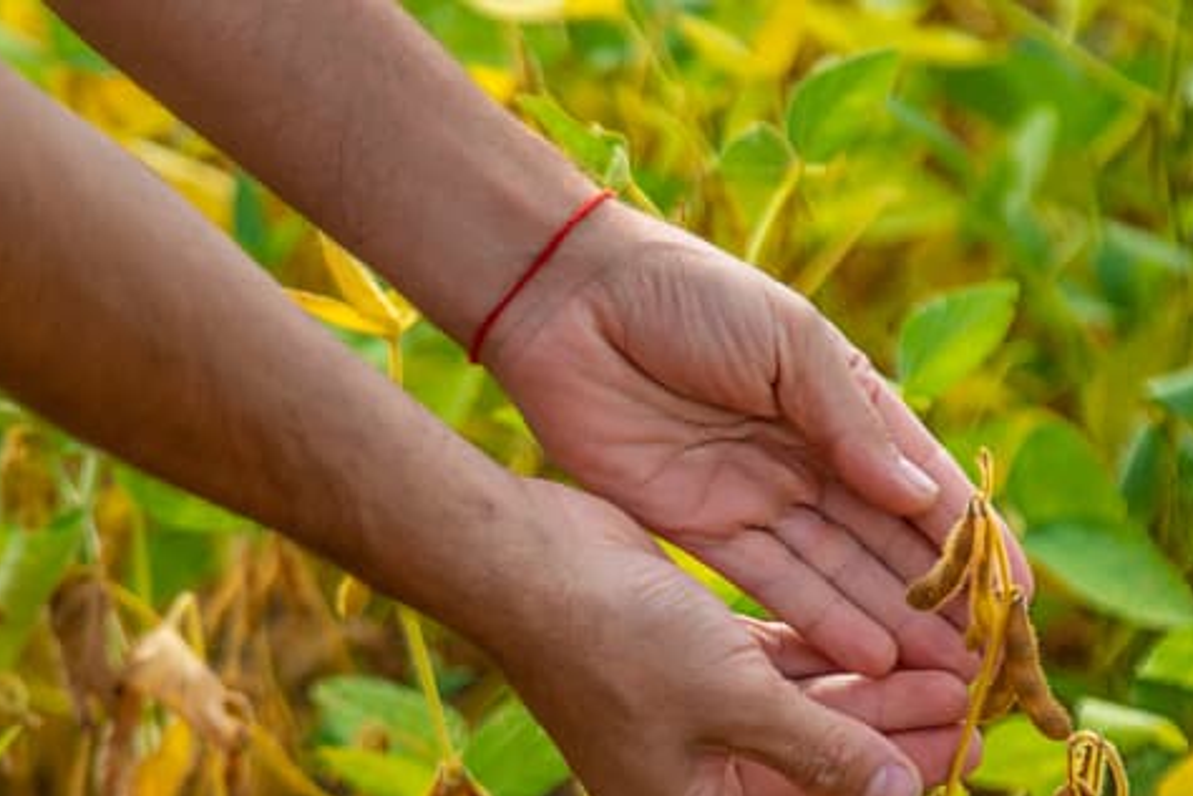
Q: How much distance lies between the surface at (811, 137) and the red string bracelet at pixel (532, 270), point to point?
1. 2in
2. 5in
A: 2. 5in
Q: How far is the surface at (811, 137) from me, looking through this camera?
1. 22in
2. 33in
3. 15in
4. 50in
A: 4. 50in
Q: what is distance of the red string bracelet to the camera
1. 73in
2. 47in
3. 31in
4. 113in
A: 2. 47in
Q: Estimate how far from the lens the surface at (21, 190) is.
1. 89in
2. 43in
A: 2. 43in
